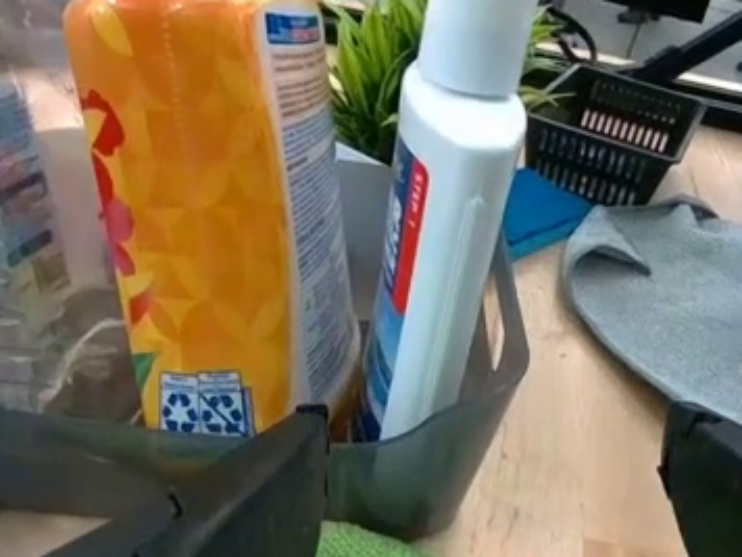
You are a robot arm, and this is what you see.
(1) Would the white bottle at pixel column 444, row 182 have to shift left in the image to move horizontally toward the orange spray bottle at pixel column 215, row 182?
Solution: Yes.
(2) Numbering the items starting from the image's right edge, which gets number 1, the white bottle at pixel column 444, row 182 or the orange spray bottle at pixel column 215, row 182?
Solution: The white bottle.
